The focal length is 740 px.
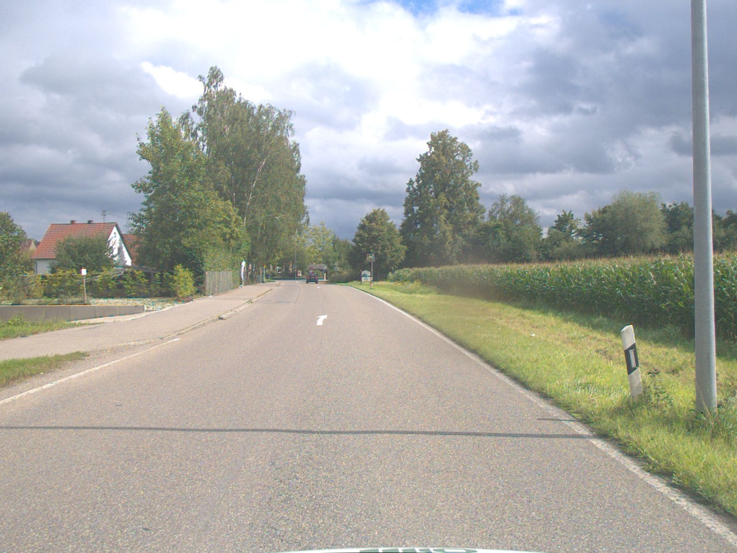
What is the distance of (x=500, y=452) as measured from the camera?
630cm

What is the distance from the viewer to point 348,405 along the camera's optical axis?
8.71 metres

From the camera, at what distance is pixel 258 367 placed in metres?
12.4

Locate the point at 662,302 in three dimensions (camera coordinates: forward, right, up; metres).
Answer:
(20.33, 8.07, -0.68)

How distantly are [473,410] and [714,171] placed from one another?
350cm

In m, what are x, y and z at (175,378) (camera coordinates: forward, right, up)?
(11.00, -2.84, -1.43)

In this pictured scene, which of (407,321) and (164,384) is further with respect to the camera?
(407,321)

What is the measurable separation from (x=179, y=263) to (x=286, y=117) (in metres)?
28.9

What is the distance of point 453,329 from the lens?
19.5 metres

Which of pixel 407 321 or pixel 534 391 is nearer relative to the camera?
pixel 534 391

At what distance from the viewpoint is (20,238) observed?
21787 mm

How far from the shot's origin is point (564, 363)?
477 inches

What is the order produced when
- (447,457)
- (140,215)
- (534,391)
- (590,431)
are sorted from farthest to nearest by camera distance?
(140,215)
(534,391)
(590,431)
(447,457)

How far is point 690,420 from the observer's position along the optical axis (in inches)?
275

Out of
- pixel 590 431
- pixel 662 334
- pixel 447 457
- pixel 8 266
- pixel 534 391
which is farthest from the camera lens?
pixel 8 266

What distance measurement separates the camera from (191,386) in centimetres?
1017

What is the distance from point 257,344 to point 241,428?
29.1ft

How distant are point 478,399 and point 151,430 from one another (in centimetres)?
398

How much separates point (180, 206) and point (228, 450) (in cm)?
3428

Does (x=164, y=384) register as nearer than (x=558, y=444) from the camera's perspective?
No

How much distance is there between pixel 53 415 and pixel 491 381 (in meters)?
5.89

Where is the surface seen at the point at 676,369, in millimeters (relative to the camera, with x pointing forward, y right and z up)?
(12811, 5334, -1541)

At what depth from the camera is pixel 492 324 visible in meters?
22.2
